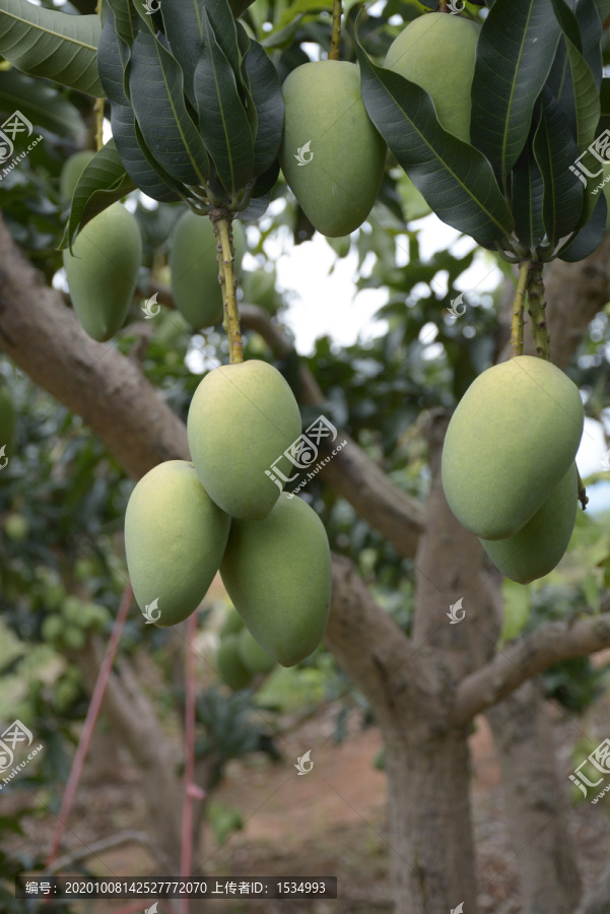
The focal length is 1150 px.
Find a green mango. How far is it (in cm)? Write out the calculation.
Position in the image: (510, 445)
Opposite edges: (473, 532), (546, 362)
Apparent size = √((546 - 473)² + (532 - 362)²) = 185 px
Physical size ≈ 10.8 cm
Distance = focal length × physical size / apparent size = 1150 × 10.8 / 185 = 67.1 cm
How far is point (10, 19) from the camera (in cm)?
80.0
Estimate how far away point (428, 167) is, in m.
0.709
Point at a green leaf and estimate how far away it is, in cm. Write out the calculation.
Position in the image: (433, 155)
Opposite edges: (356, 46), (500, 237)
Apparent size = √((500 - 356)² + (237 - 46)²) = 239 px
Physical size ≈ 14.7 cm
Distance = focal length × physical size / apparent size = 1150 × 14.7 / 239 = 70.7 cm
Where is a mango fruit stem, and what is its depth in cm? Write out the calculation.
Position in the image: (228, 282)
Opposite edges: (220, 209), (236, 364)
Apparent size = √((236 - 220)² + (364 - 209)²) = 156 px
Physical size ≈ 9.6 cm
Distance = focal length × physical size / apparent size = 1150 × 9.6 / 156 = 70.8 cm
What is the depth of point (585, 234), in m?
0.718
